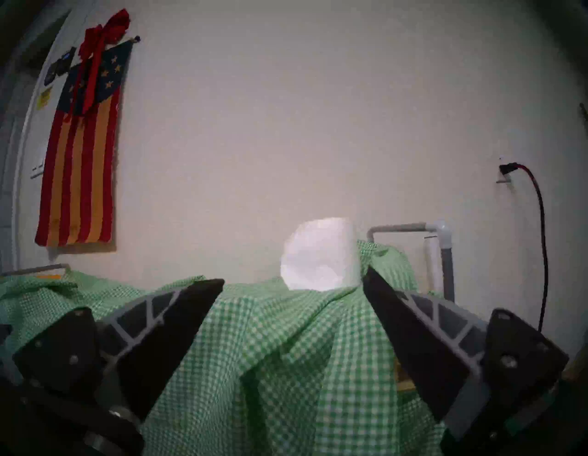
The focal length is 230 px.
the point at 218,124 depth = 593 millimetres
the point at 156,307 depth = 76 millimetres
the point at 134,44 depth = 628 millimetres
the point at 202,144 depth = 591 millimetres
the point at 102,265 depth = 576 millimetres
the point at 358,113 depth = 586 millimetres
